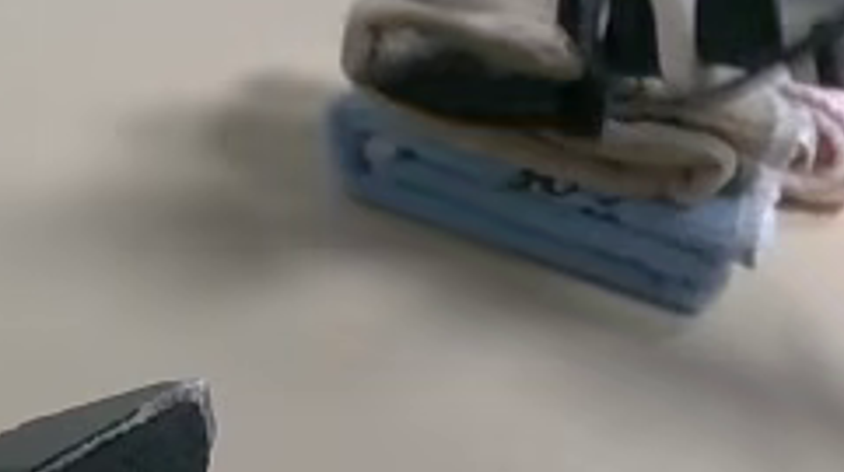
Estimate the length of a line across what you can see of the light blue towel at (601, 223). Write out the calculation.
Physical size ≈ 15.1 cm
Edge pixels: (333, 158), (751, 260)
Size in pixels = √((751 - 333)² + (260 - 158)²) = 430 px
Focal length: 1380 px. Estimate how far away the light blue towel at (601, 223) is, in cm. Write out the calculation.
Depth = focal length · physical size / size in pixels = 1380 · 15.1 / 430 = 48.5 cm
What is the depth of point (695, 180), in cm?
46.6
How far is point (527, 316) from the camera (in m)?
0.442
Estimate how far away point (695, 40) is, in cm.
41.6
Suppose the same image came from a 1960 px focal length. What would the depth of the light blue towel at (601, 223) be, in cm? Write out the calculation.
Depth = focal length · physical size / size in pixels = 1960 · 15.1 / 430 = 68.8 cm
